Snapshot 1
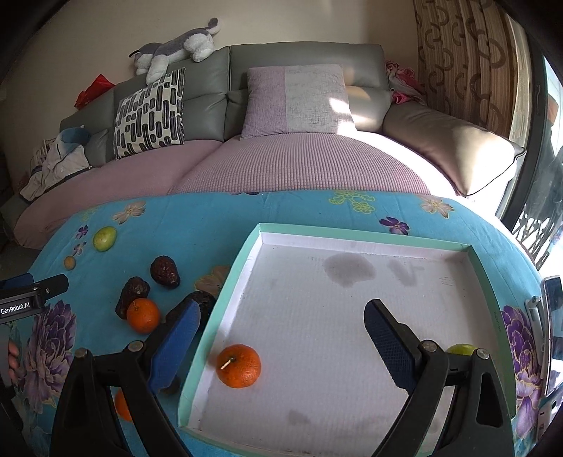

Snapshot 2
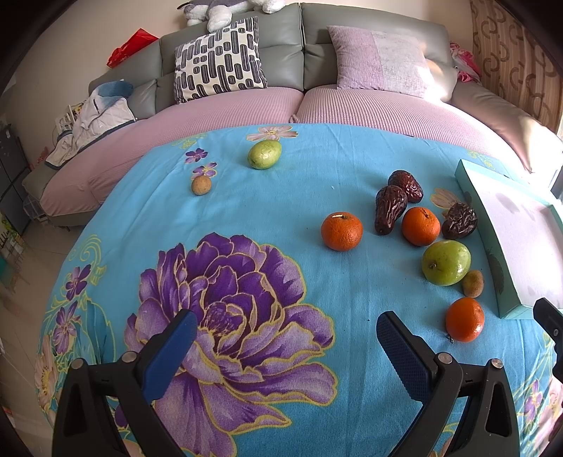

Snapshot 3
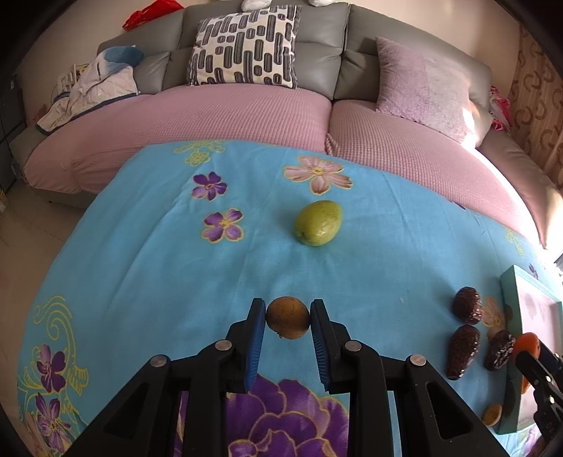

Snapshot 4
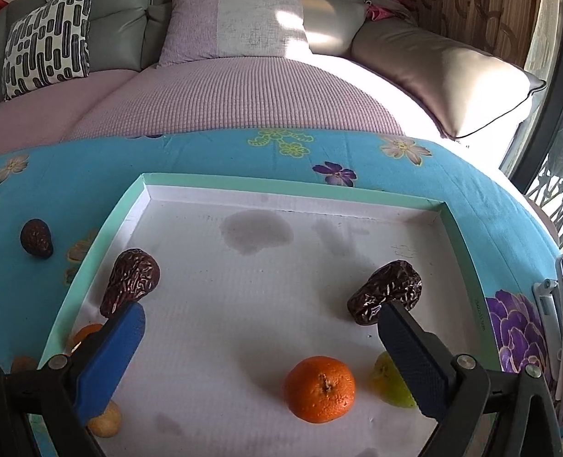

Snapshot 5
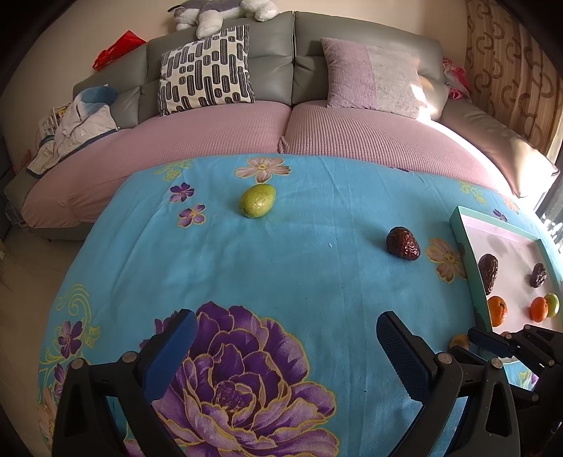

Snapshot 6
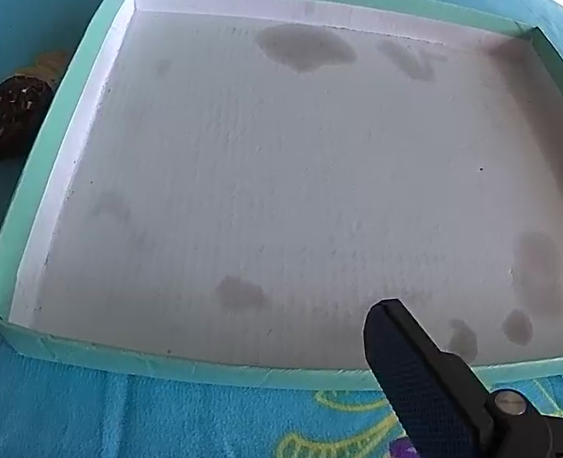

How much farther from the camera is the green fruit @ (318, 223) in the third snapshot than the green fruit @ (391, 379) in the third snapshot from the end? 2.1 inches
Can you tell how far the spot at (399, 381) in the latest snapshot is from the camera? 3.9 inches
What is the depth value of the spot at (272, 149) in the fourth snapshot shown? 12.9 inches
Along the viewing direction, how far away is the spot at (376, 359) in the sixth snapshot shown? 4.4 inches
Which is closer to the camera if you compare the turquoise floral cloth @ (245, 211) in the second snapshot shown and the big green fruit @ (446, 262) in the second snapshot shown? the big green fruit
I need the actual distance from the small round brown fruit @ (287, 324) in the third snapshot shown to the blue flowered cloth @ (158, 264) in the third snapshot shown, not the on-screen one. 5.0 inches
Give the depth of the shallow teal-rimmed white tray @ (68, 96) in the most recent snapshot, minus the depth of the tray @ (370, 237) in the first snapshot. -2.1 inches
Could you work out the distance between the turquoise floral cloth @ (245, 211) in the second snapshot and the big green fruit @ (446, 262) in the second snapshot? 7.8 inches
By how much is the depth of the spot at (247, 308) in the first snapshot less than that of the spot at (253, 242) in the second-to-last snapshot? 1.5 inches
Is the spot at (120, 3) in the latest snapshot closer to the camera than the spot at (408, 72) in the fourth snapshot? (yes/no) yes
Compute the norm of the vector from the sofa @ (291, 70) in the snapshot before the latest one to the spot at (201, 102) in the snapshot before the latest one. 16.4 inches
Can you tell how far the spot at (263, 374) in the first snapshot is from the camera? 6.1 inches
